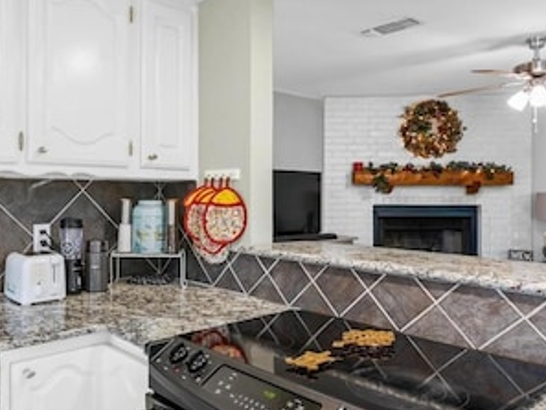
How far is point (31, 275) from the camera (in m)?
1.851
